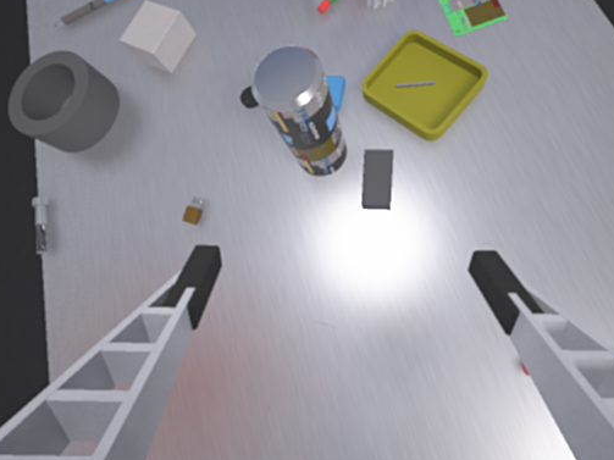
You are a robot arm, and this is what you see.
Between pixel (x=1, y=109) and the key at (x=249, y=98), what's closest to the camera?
key at (x=249, y=98)

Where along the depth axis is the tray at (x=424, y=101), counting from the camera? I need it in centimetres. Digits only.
34.7

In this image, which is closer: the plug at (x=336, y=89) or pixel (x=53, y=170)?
plug at (x=336, y=89)

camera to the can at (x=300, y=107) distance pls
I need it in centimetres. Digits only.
23.7

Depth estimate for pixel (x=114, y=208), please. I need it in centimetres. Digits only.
41.7

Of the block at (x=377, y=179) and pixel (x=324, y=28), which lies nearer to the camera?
block at (x=377, y=179)

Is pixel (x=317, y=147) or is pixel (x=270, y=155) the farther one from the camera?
pixel (x=270, y=155)

